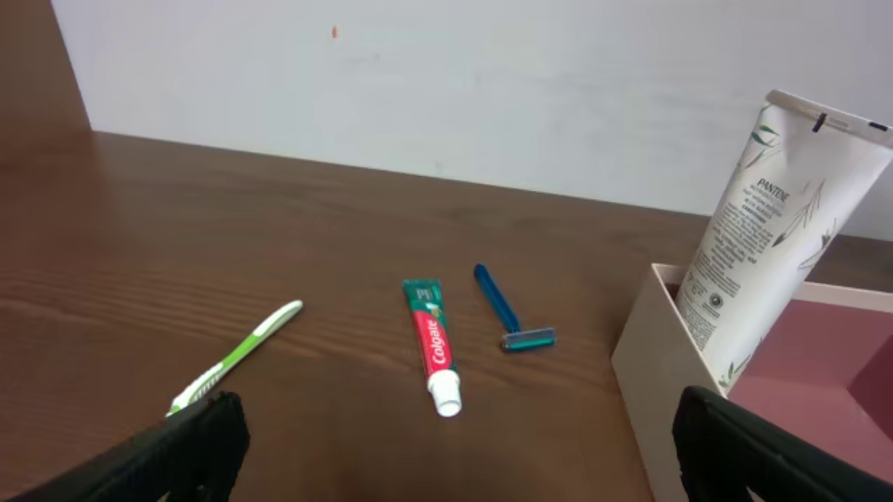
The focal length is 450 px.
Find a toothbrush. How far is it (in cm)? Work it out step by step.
Pixel: (203, 384)
Edges: (166, 416), (299, 301)
Span in the image = sqrt((299 - 166)^2 + (416 - 301)^2) = 176 px
Physical span: about 11.8 cm
Distance = focal length * physical span / span in the image = 450 * 11.8 / 176 = 30.2 cm
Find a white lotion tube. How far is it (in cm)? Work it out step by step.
Pixel: (816, 155)
Edges: (688, 328), (840, 112)
Span in the image = sqrt((840 - 688)^2 + (328 - 112)^2) = 264 px
Physical span: about 13.1 cm
Distance = focal length * physical span / span in the image = 450 * 13.1 / 264 = 22.3 cm
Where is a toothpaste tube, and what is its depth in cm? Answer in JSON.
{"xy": [420, 287], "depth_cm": 39.2}
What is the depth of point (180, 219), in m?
0.466
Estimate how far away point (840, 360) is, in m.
0.328
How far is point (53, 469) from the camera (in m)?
0.240
